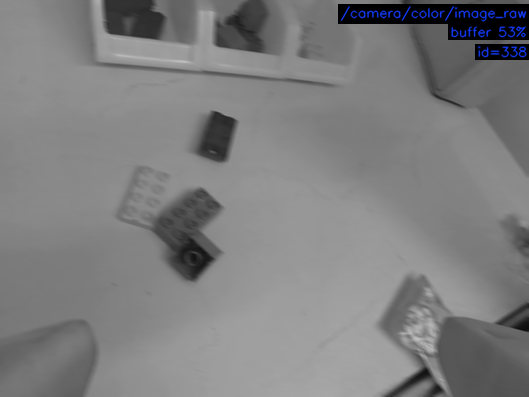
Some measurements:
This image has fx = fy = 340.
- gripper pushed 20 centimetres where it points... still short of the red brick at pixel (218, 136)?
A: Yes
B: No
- A
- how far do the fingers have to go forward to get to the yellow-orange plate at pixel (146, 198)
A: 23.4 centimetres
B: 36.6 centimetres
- A
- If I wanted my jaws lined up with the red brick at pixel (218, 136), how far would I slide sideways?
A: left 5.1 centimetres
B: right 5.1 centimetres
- A
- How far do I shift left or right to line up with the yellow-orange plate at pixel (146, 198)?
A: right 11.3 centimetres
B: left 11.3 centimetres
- B
